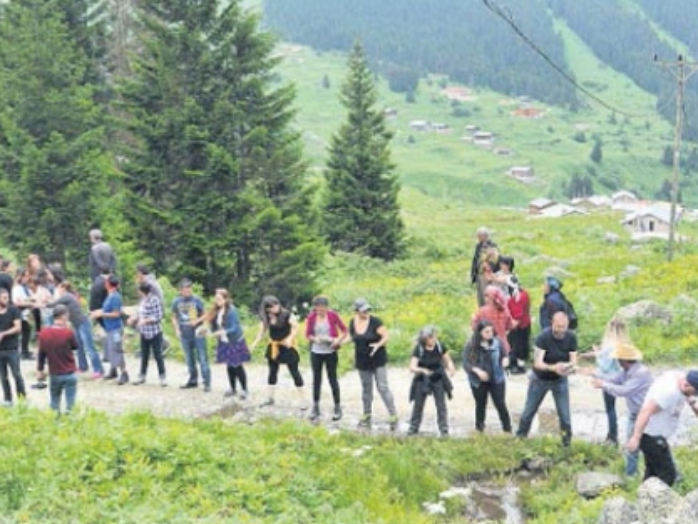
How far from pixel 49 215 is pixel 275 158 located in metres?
5.64

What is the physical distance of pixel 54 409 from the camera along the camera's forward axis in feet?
44.5

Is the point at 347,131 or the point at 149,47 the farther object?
the point at 347,131

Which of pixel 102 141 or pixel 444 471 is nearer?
pixel 444 471

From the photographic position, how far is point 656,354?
1796cm

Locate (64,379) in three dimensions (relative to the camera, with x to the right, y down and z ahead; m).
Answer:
(-3.84, 1.58, 13.56)

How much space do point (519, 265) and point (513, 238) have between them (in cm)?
2159

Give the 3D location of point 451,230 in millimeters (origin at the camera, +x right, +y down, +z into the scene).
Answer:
(7380, -2306, 74214)

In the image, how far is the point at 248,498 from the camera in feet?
34.7

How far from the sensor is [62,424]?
12.1 meters

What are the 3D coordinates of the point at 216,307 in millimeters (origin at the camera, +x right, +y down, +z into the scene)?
(-1953, 667, 14952)

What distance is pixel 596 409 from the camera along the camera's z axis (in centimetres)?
1508

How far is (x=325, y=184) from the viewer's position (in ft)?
137

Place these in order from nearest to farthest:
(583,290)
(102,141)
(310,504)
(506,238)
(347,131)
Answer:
(310,504), (583,290), (102,141), (347,131), (506,238)

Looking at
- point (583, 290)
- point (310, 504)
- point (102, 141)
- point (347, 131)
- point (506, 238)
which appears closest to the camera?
point (310, 504)

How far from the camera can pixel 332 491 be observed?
11435 mm

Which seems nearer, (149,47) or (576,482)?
(576,482)

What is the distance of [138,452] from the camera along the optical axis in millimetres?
11093

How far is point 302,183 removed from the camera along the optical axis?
2493cm

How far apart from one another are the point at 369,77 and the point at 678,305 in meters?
26.5

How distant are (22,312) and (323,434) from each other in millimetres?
7000

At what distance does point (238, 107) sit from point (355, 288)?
19.9 ft

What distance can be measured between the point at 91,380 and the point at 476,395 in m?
6.55
